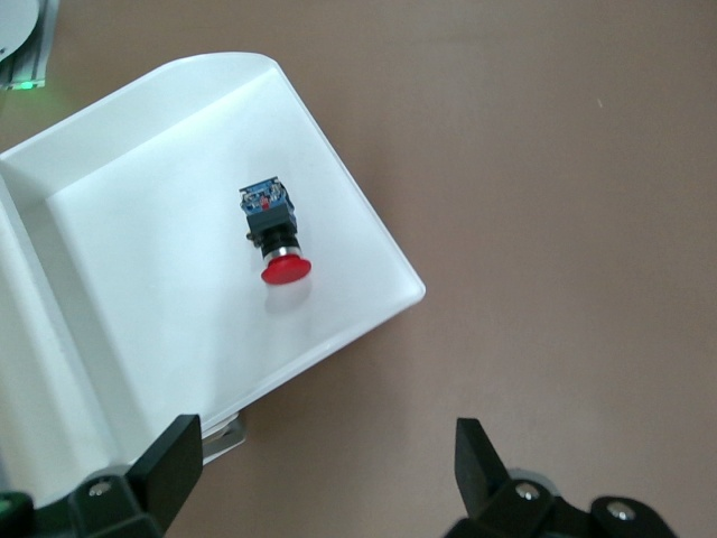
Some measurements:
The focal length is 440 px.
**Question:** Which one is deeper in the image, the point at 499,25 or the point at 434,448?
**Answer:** point at 499,25

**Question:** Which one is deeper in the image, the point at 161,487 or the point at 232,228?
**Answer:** point at 232,228

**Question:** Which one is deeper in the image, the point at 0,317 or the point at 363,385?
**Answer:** point at 363,385

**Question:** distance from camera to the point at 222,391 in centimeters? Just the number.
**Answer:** 33.5

